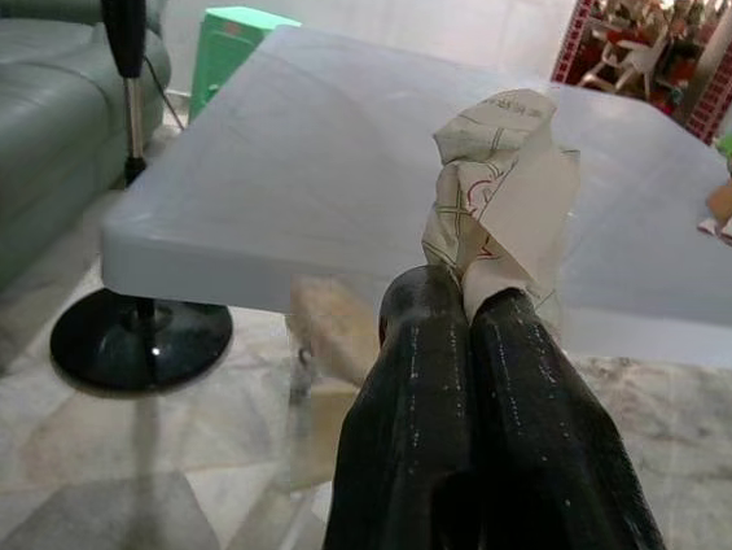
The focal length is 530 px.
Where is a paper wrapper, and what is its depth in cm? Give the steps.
Position in the image: (508, 182)
Opposite edges: (436, 197), (566, 212)
Size in pixels = √((566 - 436)² + (212 - 197)²) = 131 px
Real size ≈ 2.7 cm
Distance from the camera = focal length · real size / size in pixels = 530 · 2.7 / 131 = 10.9 cm
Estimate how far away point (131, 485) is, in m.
0.94
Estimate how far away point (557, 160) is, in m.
0.11
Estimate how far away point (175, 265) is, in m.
0.32
